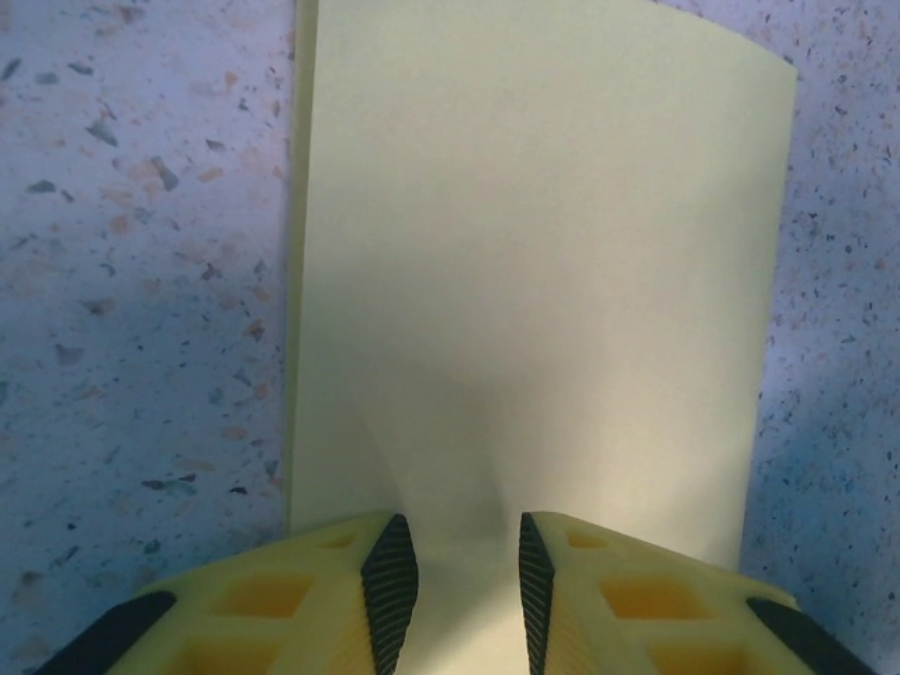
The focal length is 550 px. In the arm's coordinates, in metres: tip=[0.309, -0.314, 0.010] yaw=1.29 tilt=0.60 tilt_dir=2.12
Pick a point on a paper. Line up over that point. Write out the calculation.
Paper: pixel (535, 253)
Spot straight below the gripper: (451, 532)
Offset right in the picture ~ 0.016 m
Offset up in the picture ~ 0.049 m
Picture right, in the arm's axes = (cos(yaw), sin(yaw)) = (cos(1.29), sin(1.29)) = (0.277, 0.961)
Picture up, in the arm's axes = (-sin(yaw), cos(yaw)) = (-0.961, 0.277)
Move = offset right * picture right + offset up * picture up = 0.016 * (0.277, 0.961) + 0.049 * (-0.961, 0.277) = (-0.043, 0.029) m
Goal = tip + move = (0.309, -0.314) + (-0.043, 0.029) = (0.266, -0.285) m
Distance to move = sqrt((-0.043)**2 + 0.029**2) = 0.052 m
Already lined up (within 0.02 m)? 0.052 >= 0.02, so no
